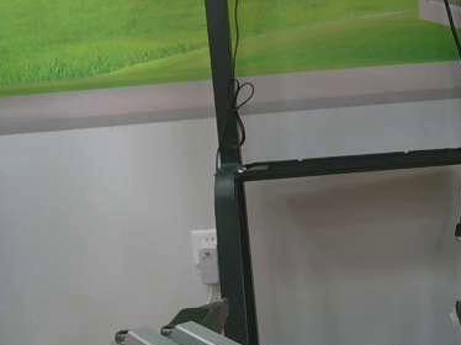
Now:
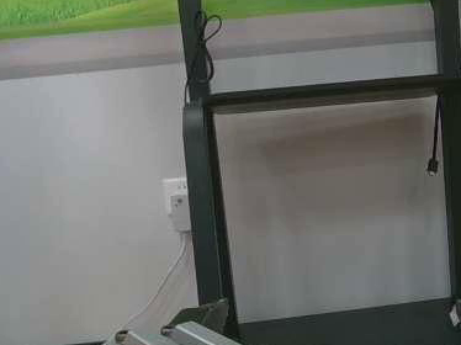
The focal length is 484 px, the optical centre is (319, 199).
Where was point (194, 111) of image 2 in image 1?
[225, 179]
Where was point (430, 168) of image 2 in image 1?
[458, 233]
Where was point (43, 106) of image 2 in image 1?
[77, 158]
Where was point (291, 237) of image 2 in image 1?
[316, 289]
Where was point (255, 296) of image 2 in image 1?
[279, 343]
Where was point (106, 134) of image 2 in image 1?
[137, 186]
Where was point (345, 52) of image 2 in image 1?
[375, 109]
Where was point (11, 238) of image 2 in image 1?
[44, 283]
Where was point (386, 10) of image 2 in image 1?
[416, 68]
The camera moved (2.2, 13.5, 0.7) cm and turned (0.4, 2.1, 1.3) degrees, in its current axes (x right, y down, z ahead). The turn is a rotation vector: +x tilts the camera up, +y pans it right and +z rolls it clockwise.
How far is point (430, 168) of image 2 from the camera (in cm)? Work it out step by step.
Match in image 1: (458, 233)
Lens distortion: small
Without the rotation = (458, 233) rotated by (-0.4, -2.1, -1.3) degrees = (440, 233)
Disparity in y = 233 - 168 = 65 px
Pixels from centre = 233 - 199 = 34 px
Depth = (focal length * move down - pixels from centre * move ahead) / disparity = (484 * 13.5 - 34 * 0.7) / 65 = (6534 - 23.8) / 65 = 6510.2 / 65 = 100.2 cm
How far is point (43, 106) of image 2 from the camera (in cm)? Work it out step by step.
Match in image 1: (77, 158)
Lens distortion: small
Without the rotation = (77, 158) rotated by (-0.4, -2.1, -1.3) degrees = (54, 166)
Disparity in y = 166 - 106 = 60 px
Pixels from centre = 166 - 199 = -33 px
Depth = (focal length * move down - pixels from centre * move ahead) / disparity = (484 * 13.5 - (-33) * 0.7) / 60 = (6534 - (-23.1)) / 60 = 6557.1 / 60 = 109.3 cm
